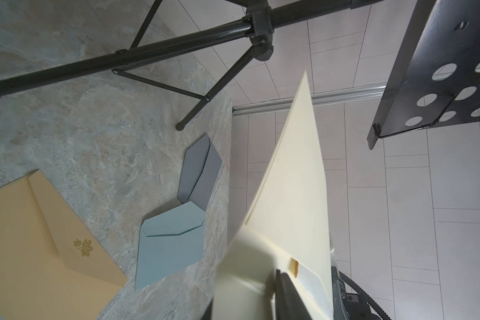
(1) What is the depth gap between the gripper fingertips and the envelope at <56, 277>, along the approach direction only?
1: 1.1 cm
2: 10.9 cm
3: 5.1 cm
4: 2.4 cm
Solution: 2
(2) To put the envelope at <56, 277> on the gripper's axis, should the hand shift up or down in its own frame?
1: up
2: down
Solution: 2
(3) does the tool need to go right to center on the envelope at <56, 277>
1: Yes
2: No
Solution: 2
